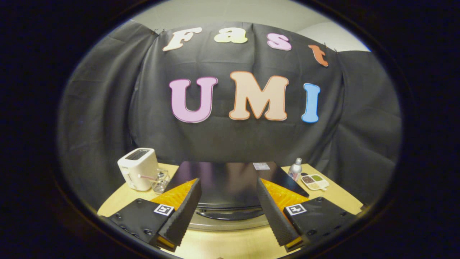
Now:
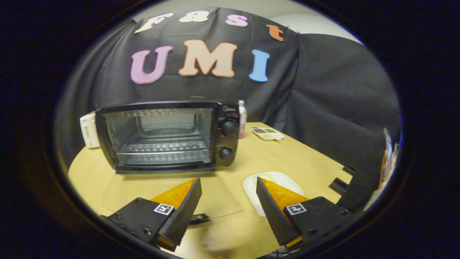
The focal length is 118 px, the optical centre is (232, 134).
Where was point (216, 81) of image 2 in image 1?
[268, 125]
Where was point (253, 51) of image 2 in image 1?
[304, 85]
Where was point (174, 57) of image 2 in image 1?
[220, 92]
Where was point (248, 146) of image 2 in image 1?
hidden
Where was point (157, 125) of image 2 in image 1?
hidden
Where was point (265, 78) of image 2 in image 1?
[316, 118]
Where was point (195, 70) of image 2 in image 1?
[247, 114]
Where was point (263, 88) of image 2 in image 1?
[314, 129]
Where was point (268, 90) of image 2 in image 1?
[318, 131]
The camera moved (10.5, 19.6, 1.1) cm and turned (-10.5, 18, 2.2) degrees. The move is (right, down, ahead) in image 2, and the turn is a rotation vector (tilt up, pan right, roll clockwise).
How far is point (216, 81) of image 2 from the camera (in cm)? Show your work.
Match in image 1: (268, 125)
Lens distortion: too large to triangulate
Estimated depth ≈ 68.6 cm
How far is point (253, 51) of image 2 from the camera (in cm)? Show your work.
Match in image 1: (304, 85)
Lens distortion: too large to triangulate
Estimated depth ≈ 64.7 cm
